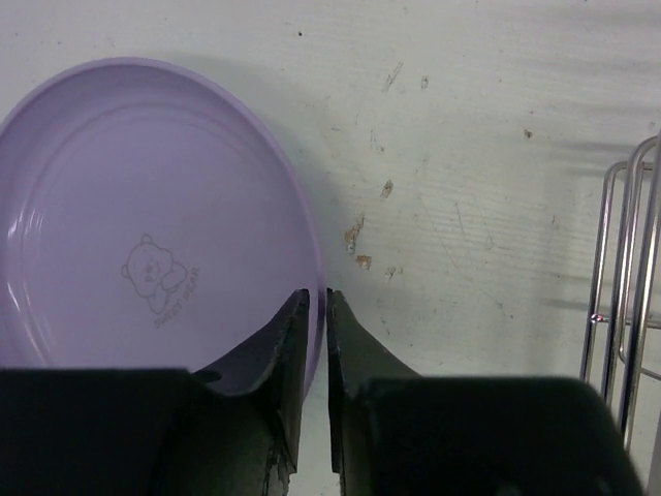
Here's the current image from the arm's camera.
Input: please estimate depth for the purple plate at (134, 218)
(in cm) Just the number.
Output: 20.2
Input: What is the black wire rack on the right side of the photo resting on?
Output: The wire rack is shiny silver metal rather than black, and it appears to be on the white, worn surface.
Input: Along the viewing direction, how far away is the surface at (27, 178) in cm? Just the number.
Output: 20.3
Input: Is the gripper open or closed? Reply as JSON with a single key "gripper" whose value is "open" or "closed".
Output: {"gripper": "closed"}
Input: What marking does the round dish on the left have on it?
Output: It has a line drawing of a bear with some lettering beside it.
